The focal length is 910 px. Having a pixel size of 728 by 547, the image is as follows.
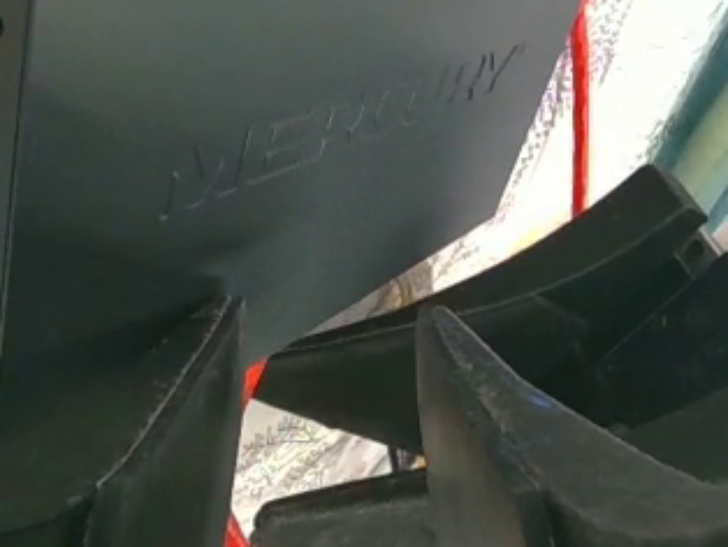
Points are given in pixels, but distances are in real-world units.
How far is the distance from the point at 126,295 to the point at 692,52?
16.46 inches

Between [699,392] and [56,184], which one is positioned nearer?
[56,184]

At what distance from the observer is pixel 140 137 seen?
11.0 cm

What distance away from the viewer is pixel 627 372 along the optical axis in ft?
0.77

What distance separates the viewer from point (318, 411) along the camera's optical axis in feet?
0.77

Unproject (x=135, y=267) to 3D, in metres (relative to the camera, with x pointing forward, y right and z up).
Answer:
(0.124, -0.031, 0.001)

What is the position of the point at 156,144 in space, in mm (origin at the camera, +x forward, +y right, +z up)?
(114, -26, 16)

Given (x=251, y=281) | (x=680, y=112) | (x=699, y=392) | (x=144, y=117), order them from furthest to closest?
1. (x=680, y=112)
2. (x=699, y=392)
3. (x=251, y=281)
4. (x=144, y=117)

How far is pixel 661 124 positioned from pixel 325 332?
344 mm

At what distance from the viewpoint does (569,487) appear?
0.08m

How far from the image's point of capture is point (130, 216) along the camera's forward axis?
11.7 centimetres

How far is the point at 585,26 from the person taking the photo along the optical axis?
0.30 m

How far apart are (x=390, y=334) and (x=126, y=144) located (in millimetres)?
124

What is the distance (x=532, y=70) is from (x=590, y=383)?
84 millimetres

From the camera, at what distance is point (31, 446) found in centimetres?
8.5

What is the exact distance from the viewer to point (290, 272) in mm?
166

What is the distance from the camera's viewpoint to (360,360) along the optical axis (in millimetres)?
225

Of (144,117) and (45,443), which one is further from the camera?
(144,117)

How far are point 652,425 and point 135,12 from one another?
142 millimetres

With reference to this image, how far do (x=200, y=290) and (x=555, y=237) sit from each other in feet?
0.40

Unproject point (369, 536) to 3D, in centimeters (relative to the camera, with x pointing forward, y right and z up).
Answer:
(19.2, 0.1, -5.4)

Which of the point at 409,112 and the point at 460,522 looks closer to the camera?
the point at 460,522

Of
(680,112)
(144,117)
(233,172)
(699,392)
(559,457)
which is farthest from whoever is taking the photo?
(680,112)
